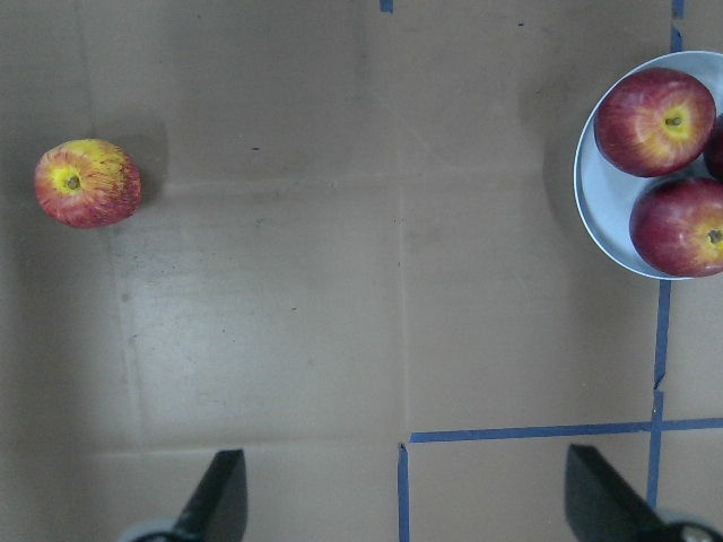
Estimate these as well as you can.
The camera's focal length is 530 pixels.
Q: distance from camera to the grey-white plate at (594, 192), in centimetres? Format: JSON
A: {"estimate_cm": 43.9}
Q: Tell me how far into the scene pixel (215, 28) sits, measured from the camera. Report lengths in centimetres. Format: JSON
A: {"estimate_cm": 42.4}
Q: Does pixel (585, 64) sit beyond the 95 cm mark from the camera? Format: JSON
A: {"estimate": false}
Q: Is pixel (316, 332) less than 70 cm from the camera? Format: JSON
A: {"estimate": true}
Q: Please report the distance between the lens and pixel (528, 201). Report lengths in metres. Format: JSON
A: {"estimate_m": 0.447}
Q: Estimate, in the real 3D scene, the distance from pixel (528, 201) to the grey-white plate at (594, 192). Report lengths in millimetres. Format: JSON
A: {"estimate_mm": 54}
